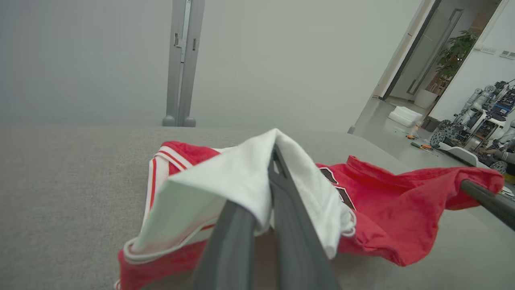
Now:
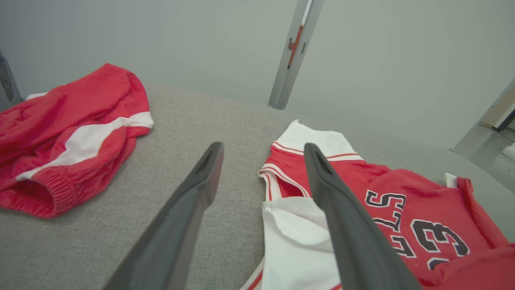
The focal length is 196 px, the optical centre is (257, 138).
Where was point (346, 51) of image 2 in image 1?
[243, 45]
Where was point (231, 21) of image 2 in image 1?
[88, 15]
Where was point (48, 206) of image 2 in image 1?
out of view
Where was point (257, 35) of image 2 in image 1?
[130, 31]
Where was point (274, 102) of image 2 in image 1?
[174, 109]
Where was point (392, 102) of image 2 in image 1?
[297, 93]
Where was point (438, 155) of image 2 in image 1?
[340, 144]
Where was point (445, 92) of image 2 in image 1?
[339, 78]
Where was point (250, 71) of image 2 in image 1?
[132, 77]
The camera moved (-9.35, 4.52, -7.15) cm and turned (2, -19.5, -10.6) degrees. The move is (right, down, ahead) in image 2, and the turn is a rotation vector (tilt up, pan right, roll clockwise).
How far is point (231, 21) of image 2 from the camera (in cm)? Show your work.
Same point in image 1: (88, 15)
Lens distortion: too large to triangulate
Depth by eye ≈ 63.6 cm
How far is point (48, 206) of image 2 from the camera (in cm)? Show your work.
Same point in image 1: out of view, so can't triangulate
Depth by eye ≈ 16.5 cm
